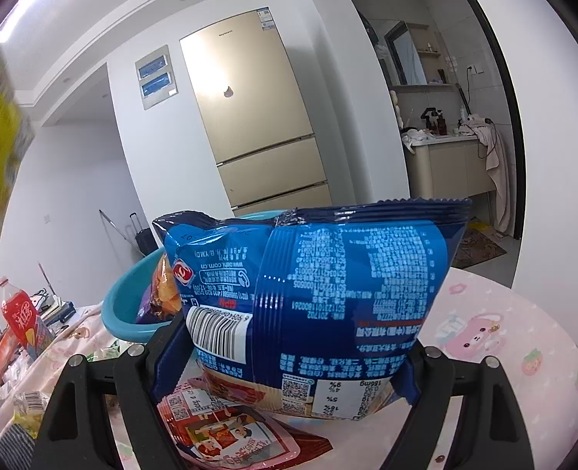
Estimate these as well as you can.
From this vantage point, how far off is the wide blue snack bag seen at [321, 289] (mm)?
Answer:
Estimated at 69 mm.
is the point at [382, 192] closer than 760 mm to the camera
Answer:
no
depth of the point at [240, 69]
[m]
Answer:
It's about 0.964 m away.
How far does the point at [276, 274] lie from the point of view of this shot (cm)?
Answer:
Roughly 7.4 cm.
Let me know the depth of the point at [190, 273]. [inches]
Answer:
About 3.3 in.
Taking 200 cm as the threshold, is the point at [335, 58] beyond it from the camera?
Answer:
no
